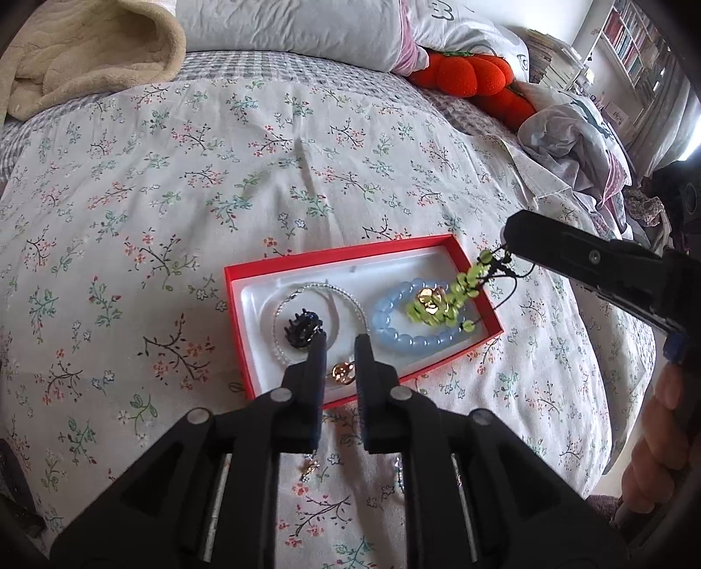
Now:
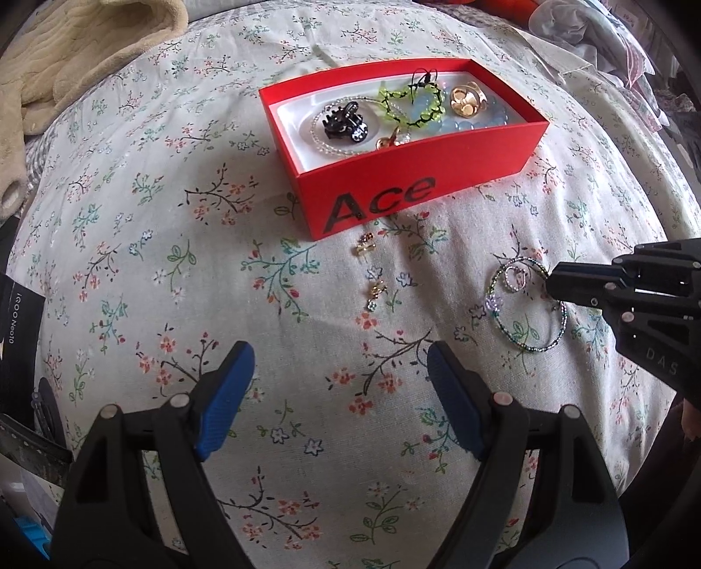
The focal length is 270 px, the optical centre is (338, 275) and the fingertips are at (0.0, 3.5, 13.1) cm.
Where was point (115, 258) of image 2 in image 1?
[78, 382]
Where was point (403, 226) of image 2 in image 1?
[339, 416]
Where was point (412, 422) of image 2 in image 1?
[330, 553]
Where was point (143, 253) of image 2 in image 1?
[106, 391]
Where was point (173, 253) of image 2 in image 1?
[135, 400]
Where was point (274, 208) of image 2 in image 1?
[229, 383]
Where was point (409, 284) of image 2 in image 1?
[337, 463]
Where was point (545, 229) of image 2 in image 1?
[467, 409]
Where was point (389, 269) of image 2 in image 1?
[323, 451]
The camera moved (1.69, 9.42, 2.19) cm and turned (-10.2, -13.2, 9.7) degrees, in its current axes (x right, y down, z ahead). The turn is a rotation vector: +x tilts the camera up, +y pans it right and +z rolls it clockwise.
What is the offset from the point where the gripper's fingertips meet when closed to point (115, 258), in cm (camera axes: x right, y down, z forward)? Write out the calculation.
In image 1: (78, 382)
Lens distortion: too large to triangulate
Depth by eye ≈ 15.0 cm
Right of the camera ≈ -16.6 cm
Down from the camera ≈ -1.3 cm
Offset = (right, down, depth) - fingertips = (-16.6, -1.3, 15.0) - (0.0, 3.5, 13.1) = (-16.6, -4.8, 1.9) cm
Would the fingertips close on that exact spot? no
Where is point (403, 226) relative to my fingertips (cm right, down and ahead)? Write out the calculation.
In image 1: (339, 416)
Lens distortion: too large to triangulate
Depth by eye ≈ 16.2 cm
Right of the camera = (x - centre x) * depth / focal length = (403 - 338) * 16.2 / 270 = 3.9 cm
Down from the camera = (y - centre y) * depth / focal length = (226 - 275) * 16.2 / 270 = -2.9 cm
Offset = (right, down, depth) - fingertips = (3.9, -2.9, 16.2) - (0.0, 3.5, 13.1) = (3.9, -6.4, 3.1) cm
Would the fingertips close on that exact spot? no
